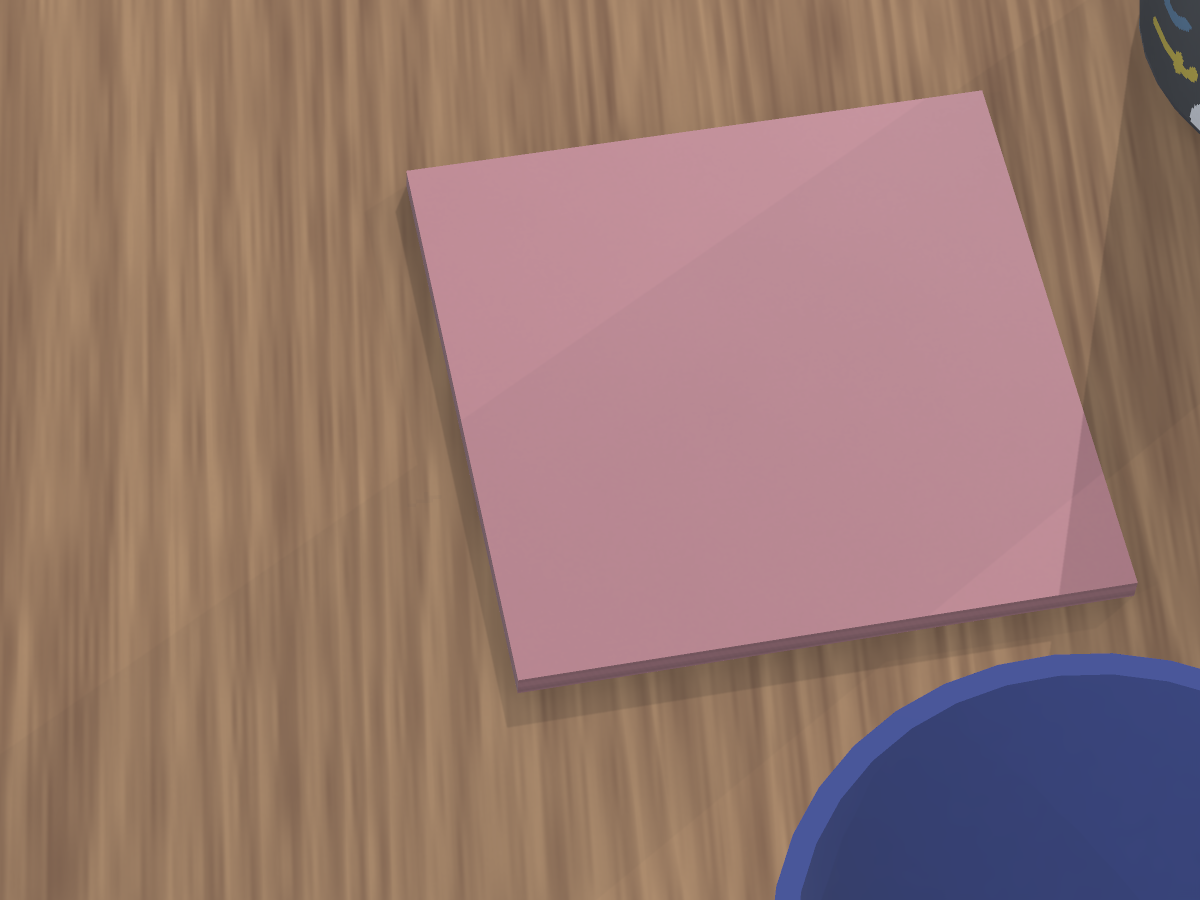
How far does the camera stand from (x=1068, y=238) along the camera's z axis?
0.662 meters

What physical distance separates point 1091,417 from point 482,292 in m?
0.097

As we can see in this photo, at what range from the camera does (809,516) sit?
627 mm

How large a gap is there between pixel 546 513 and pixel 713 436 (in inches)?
1.15

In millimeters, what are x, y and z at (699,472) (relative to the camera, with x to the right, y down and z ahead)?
(15, 3, 631)

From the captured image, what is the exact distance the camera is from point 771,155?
26.14 inches

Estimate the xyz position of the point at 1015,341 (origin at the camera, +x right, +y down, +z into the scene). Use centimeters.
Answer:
(6.5, -1.7, 64.6)

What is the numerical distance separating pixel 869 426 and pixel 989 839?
118mm

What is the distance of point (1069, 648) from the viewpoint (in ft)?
2.037

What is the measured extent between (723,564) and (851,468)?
1.04 inches

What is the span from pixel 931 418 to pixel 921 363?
0.010 meters

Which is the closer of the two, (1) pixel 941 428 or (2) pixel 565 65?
(1) pixel 941 428

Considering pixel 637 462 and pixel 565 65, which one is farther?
pixel 565 65

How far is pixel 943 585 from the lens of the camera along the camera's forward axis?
621mm

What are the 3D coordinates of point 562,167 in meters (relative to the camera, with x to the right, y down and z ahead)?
(-0.006, -0.045, 0.661)

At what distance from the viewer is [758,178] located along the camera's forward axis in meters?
0.661

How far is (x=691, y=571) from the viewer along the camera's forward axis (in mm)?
621

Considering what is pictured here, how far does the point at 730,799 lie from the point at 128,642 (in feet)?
0.303

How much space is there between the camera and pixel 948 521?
628mm

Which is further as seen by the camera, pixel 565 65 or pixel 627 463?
pixel 565 65

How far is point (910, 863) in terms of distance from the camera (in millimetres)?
526
